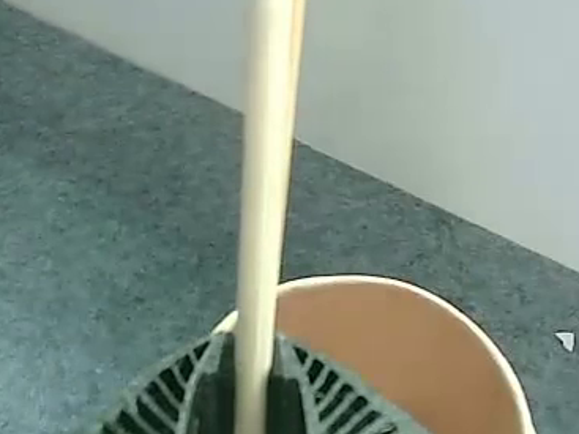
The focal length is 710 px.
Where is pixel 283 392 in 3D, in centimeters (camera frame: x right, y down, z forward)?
(-0.1, 2.7, 11.1)

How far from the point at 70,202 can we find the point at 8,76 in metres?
0.16

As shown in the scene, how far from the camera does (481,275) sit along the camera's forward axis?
41.1 cm

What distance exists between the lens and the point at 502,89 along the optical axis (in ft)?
1.19

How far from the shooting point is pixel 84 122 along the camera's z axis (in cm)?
51.6

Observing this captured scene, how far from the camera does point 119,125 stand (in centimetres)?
51.2

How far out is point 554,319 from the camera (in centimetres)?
38.8

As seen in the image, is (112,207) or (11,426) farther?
(112,207)

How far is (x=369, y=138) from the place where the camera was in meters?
0.44

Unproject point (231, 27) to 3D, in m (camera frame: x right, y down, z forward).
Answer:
(-0.037, -0.120, 0.451)

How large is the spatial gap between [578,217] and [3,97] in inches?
16.15

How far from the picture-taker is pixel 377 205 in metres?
0.45

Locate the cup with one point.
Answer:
(451,354)

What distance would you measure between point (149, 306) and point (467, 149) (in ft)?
0.66

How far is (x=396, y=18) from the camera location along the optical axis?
37.2 centimetres

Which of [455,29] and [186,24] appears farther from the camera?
[186,24]

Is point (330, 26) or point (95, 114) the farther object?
point (95, 114)

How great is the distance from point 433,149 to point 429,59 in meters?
0.06
